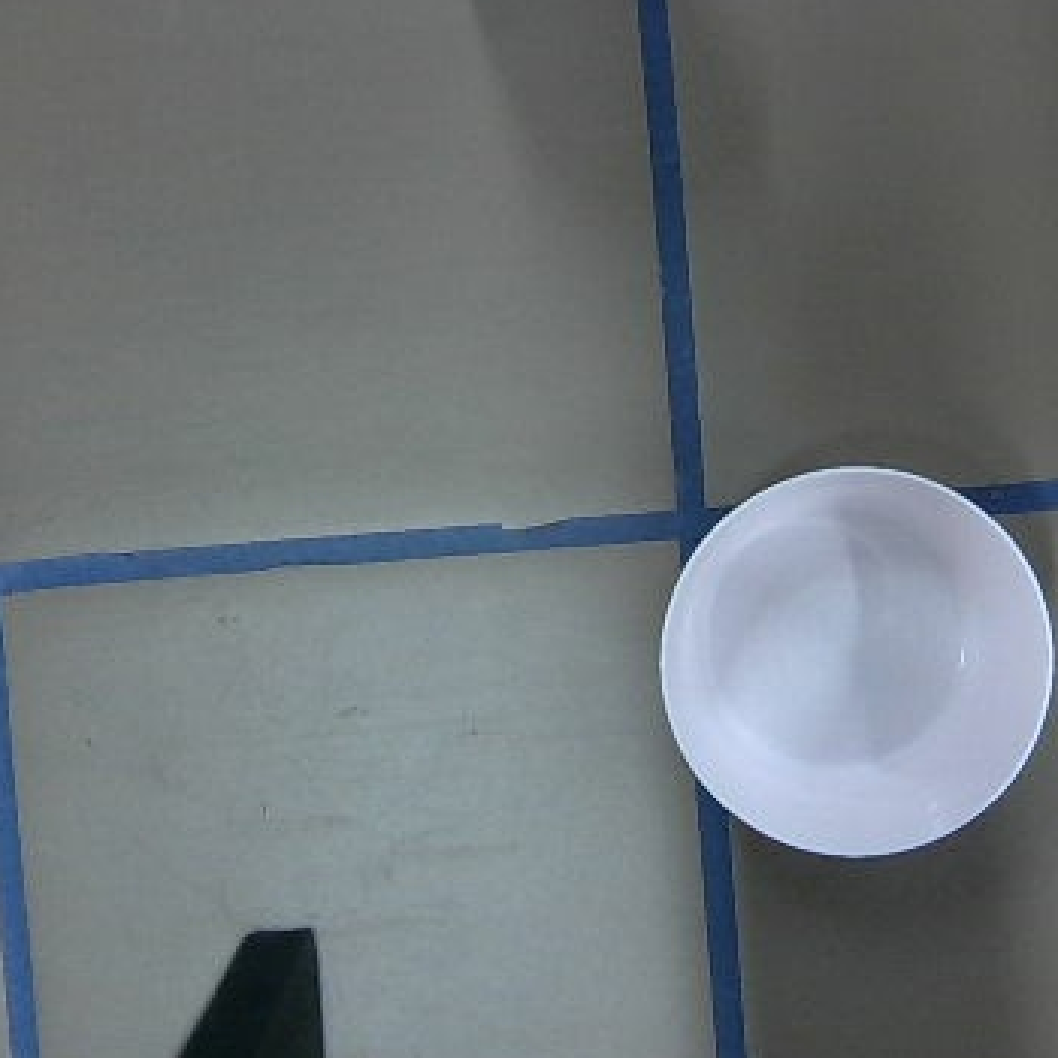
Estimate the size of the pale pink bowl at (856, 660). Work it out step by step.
Real size: about 12.3 cm
Opposite edges: (717, 802), (995, 524)
Size in the image = sqrt((995 - 717)^2 + (802 - 524)^2) = 393 px
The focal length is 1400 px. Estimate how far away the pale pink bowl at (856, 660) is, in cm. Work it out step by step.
Depth = focal length * real size / size in the image = 1400 * 12.3 / 393 = 43.8 cm
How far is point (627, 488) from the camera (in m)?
0.48
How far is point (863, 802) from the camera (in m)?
0.46
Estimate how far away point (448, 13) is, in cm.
47.2
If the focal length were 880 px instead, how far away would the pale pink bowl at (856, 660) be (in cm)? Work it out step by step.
Depth = focal length * real size / size in the image = 880 * 12.3 / 393 = 27.5 cm
